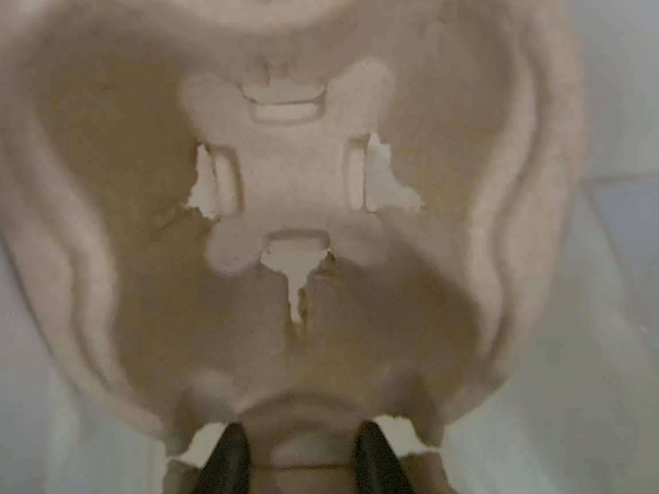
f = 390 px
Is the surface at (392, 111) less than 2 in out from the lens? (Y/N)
N.
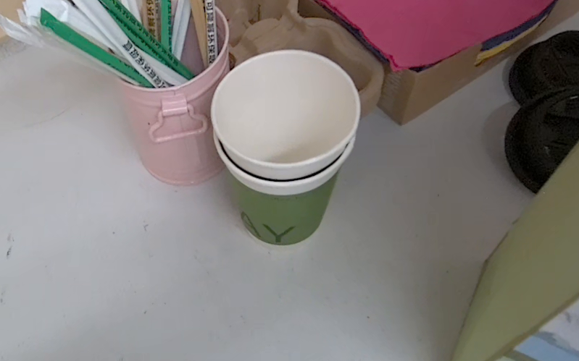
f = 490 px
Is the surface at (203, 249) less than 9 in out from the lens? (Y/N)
N.
